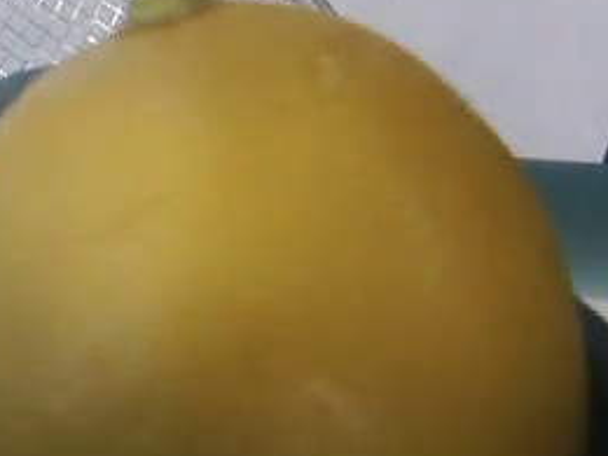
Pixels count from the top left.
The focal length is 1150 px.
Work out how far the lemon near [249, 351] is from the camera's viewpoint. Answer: 8.1 cm or so.
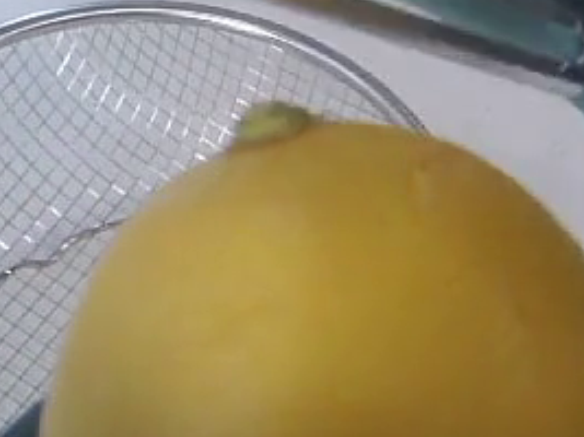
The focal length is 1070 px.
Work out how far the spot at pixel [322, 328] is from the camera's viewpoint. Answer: 8.0 cm or so.
